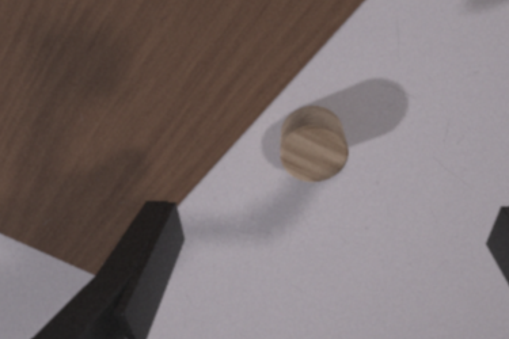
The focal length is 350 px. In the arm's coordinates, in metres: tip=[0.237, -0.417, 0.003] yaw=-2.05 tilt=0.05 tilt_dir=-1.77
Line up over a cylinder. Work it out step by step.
Cylinder: at (312, 144)
Where the gripper would land: (319, 127)
Error right in the picture ≈ -0.003 m
Error up in the picture ≈ -0.009 m
Picture right, in the arm's axes = (cos(yaw), sin(yaw)) = (cos(-2.05), sin(-2.05)) = (-0.461, -0.887)
Picture up, in the arm's axes = (-sin(yaw), cos(yaw)) = (0.887, -0.461)
Move = error right × picture right + error up × picture up = -0.003 × (-0.461, -0.887) + (-0.009) × (0.887, -0.461) = (-0.007, 0.007) m
Goal = tip + move = (0.237, -0.417) + (-0.007, 0.007) = (0.230, -0.410) m
Length of the move = √((-0.007)² + 0.007²) = 0.010 m
Lined up before moving (within 0.02 m)? 0.010 < 0.02, so yes
